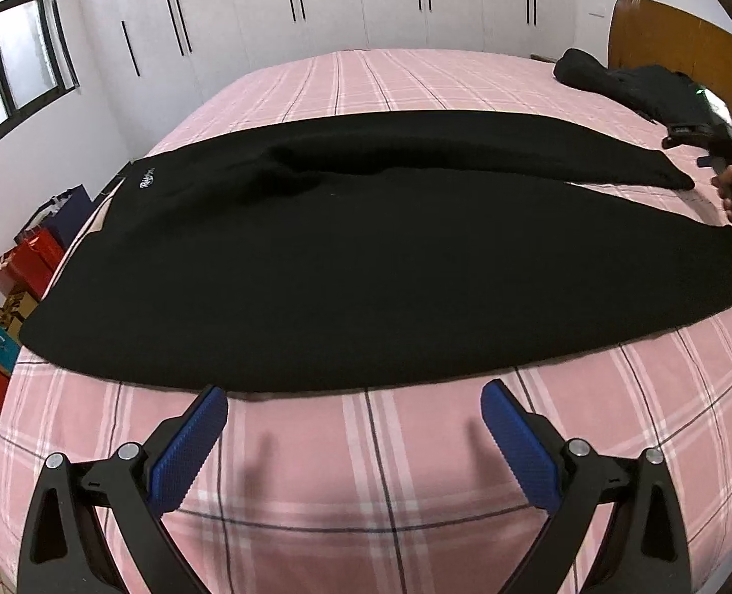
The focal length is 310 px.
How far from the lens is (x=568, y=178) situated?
0.908ft

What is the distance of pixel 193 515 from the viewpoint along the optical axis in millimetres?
111

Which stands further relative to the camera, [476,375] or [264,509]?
[476,375]

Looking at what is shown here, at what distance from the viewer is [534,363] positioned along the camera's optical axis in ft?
0.539

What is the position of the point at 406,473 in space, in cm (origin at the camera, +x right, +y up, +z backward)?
(2.0, -8.4, -13.1)

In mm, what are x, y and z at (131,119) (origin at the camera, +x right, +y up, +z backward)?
(-1789, 1370, -1594)

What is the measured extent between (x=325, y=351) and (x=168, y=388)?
10.2 cm

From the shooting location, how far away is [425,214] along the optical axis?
239 mm

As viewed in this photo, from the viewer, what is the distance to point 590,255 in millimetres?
201

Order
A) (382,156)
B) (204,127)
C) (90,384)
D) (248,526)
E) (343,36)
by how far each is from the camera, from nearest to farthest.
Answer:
(248,526), (90,384), (382,156), (204,127), (343,36)

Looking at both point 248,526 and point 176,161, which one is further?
point 176,161

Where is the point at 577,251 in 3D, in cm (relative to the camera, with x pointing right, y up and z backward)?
(16.7, 3.5, -20.4)

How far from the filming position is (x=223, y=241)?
0.771ft

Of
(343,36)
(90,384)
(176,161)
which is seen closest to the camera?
(90,384)

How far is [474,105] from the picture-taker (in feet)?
1.390

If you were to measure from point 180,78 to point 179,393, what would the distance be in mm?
2354

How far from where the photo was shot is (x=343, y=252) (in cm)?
21.7

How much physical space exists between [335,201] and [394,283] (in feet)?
0.353

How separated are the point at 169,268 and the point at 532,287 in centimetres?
27.4

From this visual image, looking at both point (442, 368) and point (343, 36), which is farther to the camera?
point (343, 36)

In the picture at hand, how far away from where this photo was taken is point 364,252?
21.6cm

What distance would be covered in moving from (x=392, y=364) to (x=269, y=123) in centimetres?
44.4

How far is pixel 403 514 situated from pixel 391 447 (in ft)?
0.113
